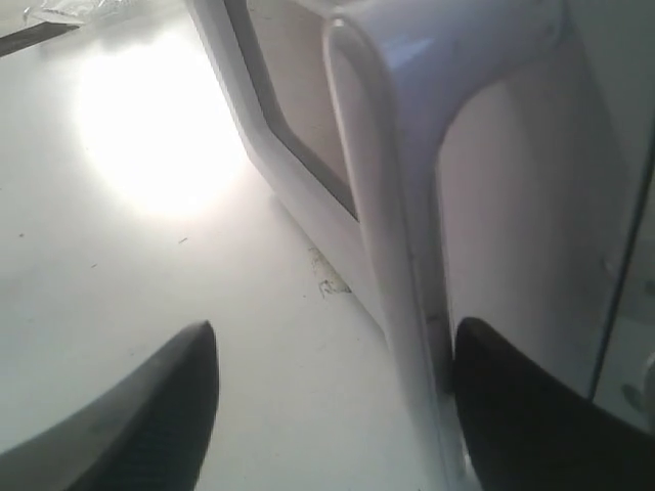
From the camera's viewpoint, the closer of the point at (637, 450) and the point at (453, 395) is the point at (637, 450).
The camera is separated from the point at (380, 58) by 0.076m.
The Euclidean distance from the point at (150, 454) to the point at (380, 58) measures 0.072m.
